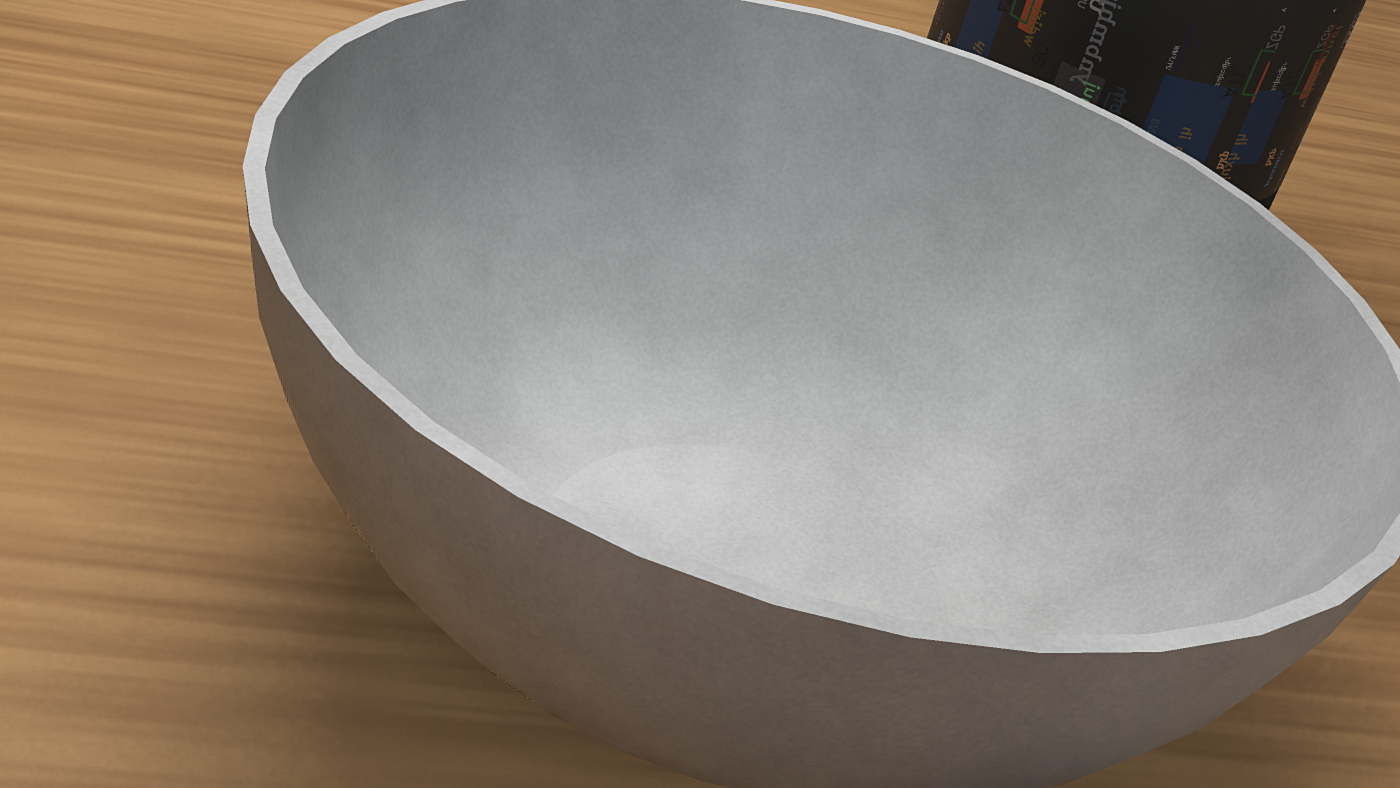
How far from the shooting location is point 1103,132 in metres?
0.345

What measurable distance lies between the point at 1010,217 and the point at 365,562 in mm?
140

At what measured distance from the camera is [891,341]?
0.360 m

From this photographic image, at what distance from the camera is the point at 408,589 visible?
0.250 metres

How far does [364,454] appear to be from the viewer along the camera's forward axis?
22.8 cm

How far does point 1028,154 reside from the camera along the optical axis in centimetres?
35.3

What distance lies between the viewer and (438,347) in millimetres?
322

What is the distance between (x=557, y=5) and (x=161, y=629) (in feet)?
0.431

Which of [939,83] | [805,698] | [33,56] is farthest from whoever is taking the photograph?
[33,56]

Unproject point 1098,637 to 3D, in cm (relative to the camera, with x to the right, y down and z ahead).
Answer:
(4.6, 2.8, 21.4)

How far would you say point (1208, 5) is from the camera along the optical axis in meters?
0.370

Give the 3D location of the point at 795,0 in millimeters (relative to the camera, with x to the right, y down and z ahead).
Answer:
(29, -118, 554)

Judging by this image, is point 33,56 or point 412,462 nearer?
point 412,462

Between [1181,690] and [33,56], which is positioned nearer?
[1181,690]

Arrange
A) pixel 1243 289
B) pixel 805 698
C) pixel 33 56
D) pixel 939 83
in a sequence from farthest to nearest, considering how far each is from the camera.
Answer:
pixel 33 56, pixel 939 83, pixel 1243 289, pixel 805 698

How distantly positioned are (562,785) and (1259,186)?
0.220 m

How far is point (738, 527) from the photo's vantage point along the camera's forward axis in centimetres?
32.7

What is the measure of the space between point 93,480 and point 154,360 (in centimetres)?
3.7

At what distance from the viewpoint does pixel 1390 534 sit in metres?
0.247

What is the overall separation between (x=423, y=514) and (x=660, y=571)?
0.034 meters

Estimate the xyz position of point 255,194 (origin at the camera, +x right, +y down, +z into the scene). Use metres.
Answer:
(-0.060, -0.027, 0.250)

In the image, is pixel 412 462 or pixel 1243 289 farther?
pixel 1243 289

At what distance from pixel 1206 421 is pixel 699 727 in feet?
0.449
